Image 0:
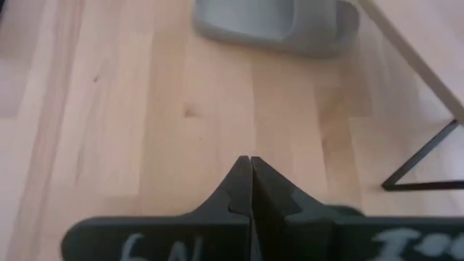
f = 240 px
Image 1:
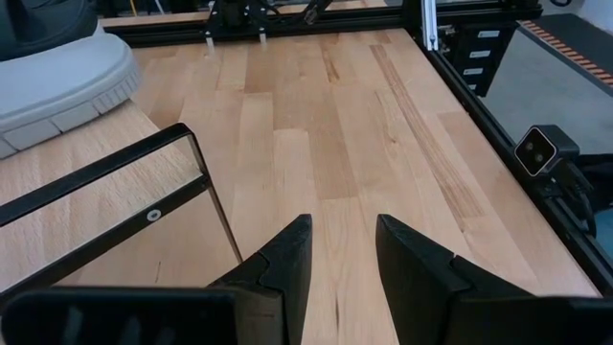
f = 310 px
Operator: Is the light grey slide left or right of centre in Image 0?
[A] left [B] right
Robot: B
